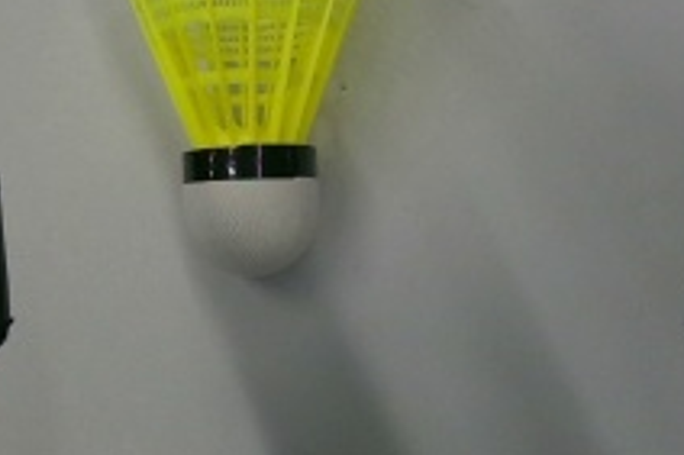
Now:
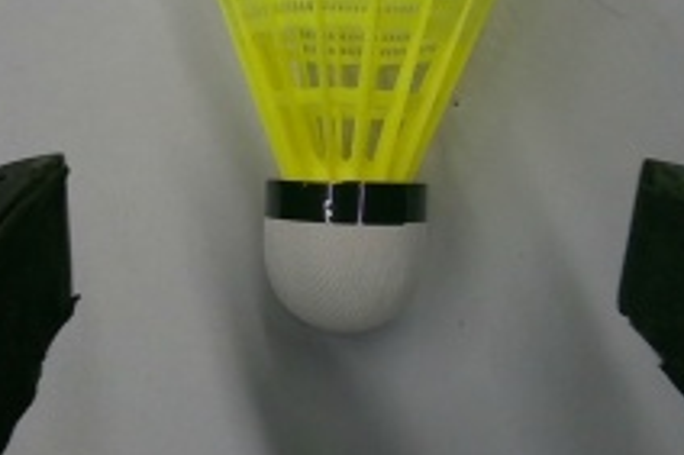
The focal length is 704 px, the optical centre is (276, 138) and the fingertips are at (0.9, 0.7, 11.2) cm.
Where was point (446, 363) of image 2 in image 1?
[346, 300]
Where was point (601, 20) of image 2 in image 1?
[457, 12]
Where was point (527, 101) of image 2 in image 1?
[401, 82]
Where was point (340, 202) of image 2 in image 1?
[241, 161]
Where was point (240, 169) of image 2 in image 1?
[163, 155]
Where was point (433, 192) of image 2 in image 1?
[323, 154]
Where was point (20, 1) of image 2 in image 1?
out of view
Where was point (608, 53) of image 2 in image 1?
[465, 38]
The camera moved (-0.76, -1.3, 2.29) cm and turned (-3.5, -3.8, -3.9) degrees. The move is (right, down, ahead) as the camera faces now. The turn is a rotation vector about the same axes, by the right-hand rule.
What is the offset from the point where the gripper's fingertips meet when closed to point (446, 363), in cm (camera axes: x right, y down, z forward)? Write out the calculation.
In image 1: (346, 300)
Lens distortion: small
Corrected for the turn = (346, 300) rotated by (3.5, 3.8, 3.9) degrees = (383, 262)
Disparity in y = 262 − 363 = -101 px
Pixels from centre = 262 − 138 = 124 px
Depth = (focal length × move down − pixels from centre × move ahead) ÷ disparity = (704 × (-1.3) − 124 × 2.29) ÷ (-101) = (-915.2 − 283.96) ÷ (-101) = -1199.16 ÷ (-101) = 11.9 cm
Right of the camera = (x − centre x) × depth ÷ focal length = (446 − 276) × 11.9 ÷ 704 = 2.9 cm
Down from the camera = (y − centre y) × depth ÷ focal length = (363 − 138) × 11.9 ÷ 704 = 3.8 cm
Offset = (right, down, depth) − fingertips = (2.9, 3.8, 11.9) − (0.9, 0.7, 11.2) = (2.0, 3.1, 0.7) cm
Is that point where the fingertips would close? no
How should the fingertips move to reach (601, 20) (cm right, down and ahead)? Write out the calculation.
In image 1: (457, 12)
Lens distortion: small
Corrected for the turn = (457, 12) rotated by (3.5, 3.8, 3.9) degrees = (520, -21)
Disparity in x = 520 − 601 = -81 px
Pixels from centre = 520 − 276 = 244 px
Depth = (focal length × move right − pixels from centre × move ahead) ÷ disparity = (704 × (-0.76) − 244 × 2.29) ÷ (-81) = (-535.04 − 558.76) ÷ (-81) = -1093.8 ÷ (-81) = 13.5 cm
Right of the camera = (x − centre x) × depth ÷ focal length = (601 − 276) × 13.5 ÷ 704 = 6.2 cm
Down from the camera = (y − centre y) × depth ÷ focal length = (20 − 138) × 13.5 ÷ 704 = -2.3 cm
Offset = (right, down, depth) − fingertips = (6.2, -2.3, 13.5) − (0.9, 0.7, 11.2) = (5.3, -3.0, 2.3) cm
Is that point where the fingertips would close? no
